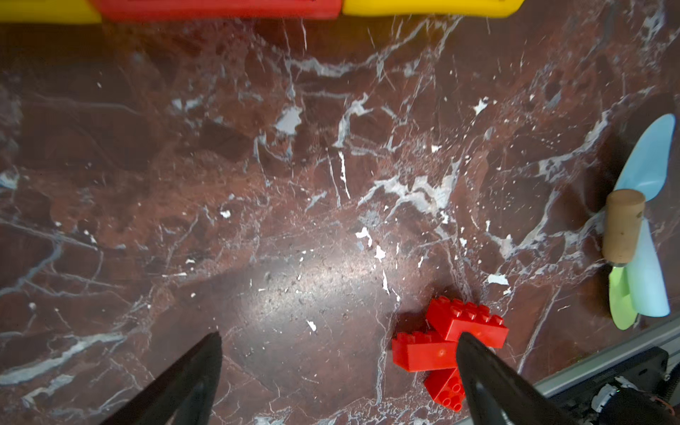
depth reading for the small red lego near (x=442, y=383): 233 millimetres
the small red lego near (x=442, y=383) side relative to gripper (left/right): right
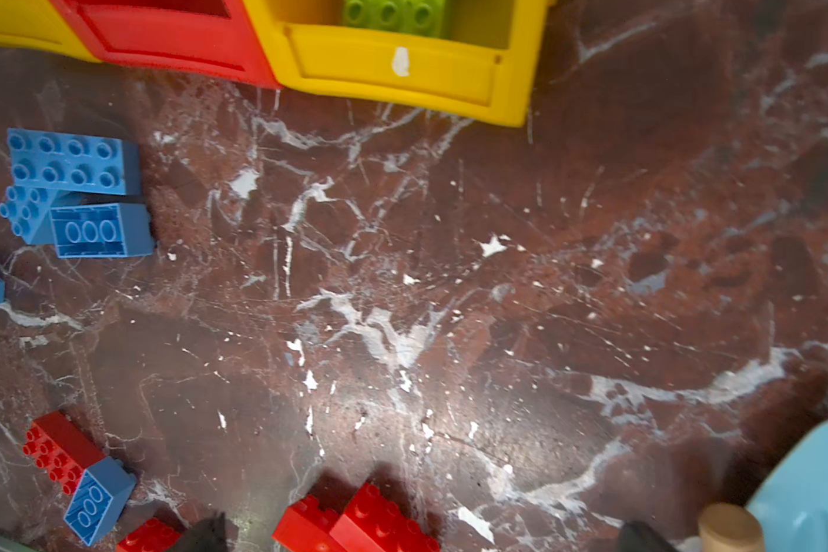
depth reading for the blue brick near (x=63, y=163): 249 millimetres
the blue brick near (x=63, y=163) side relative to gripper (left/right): left
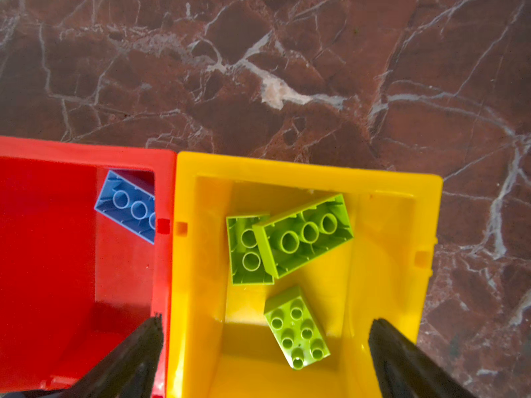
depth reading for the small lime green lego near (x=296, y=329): 167 millimetres
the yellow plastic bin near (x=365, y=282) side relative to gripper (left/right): right
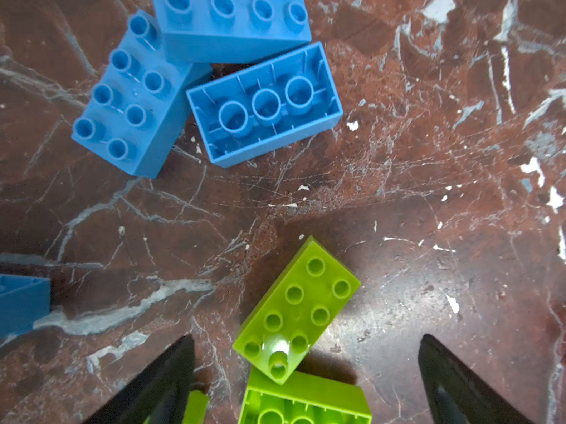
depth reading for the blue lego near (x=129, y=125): 111 millimetres
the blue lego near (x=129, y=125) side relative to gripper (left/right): left
